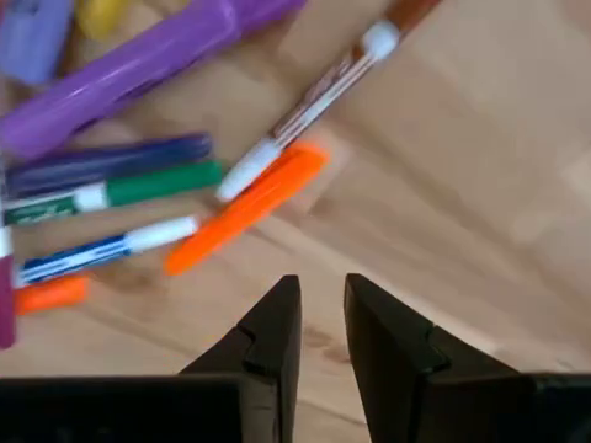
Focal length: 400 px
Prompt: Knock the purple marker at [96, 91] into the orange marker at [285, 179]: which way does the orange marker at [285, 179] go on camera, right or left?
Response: right

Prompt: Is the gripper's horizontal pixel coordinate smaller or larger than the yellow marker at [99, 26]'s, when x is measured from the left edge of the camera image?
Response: larger

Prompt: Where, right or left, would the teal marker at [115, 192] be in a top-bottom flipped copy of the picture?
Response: left

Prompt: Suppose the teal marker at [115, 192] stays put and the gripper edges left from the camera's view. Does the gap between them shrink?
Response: yes

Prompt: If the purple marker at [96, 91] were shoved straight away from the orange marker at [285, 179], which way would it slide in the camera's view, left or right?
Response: left

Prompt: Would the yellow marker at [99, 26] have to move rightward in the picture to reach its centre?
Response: yes

